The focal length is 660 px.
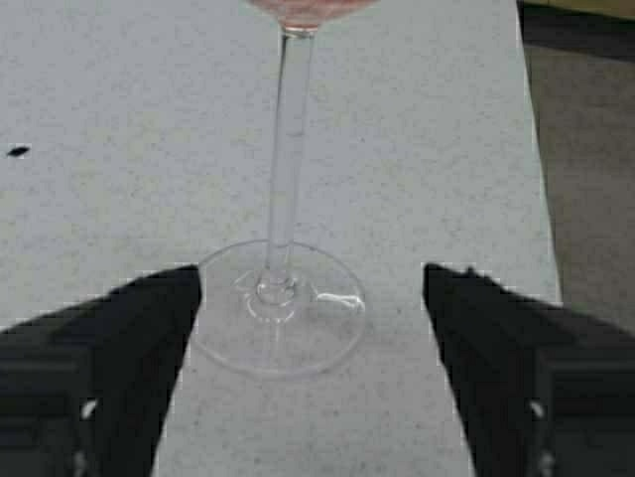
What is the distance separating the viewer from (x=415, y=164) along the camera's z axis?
12.73 inches

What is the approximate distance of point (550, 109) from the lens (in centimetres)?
227.5

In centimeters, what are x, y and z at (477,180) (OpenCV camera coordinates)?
(7.6, -3.8, 31.6)

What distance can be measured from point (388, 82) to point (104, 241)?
0.209m

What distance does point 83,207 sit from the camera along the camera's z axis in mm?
277

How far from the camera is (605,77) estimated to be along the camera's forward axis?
251.0 centimetres

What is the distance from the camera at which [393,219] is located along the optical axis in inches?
11.25

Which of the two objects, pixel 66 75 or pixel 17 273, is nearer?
pixel 17 273

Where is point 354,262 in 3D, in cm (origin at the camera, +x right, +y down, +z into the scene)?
(1.4, 0.1, 26.1)

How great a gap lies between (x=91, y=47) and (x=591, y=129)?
2.068 m

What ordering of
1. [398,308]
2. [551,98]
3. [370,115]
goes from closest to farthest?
1. [398,308]
2. [370,115]
3. [551,98]

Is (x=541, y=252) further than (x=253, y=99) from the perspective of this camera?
No

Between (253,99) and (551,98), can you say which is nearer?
(253,99)

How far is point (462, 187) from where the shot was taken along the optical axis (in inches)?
12.17

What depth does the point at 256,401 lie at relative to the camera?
204 mm

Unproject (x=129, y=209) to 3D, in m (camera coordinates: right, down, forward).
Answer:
(-0.080, -0.021, 0.278)

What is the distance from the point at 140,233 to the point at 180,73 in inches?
6.12

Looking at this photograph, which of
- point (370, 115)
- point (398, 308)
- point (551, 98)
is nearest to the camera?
point (398, 308)

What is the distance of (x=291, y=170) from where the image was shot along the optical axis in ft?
0.710

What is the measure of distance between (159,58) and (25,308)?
0.220 m

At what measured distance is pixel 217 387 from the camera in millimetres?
208

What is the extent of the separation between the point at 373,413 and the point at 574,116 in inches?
89.50
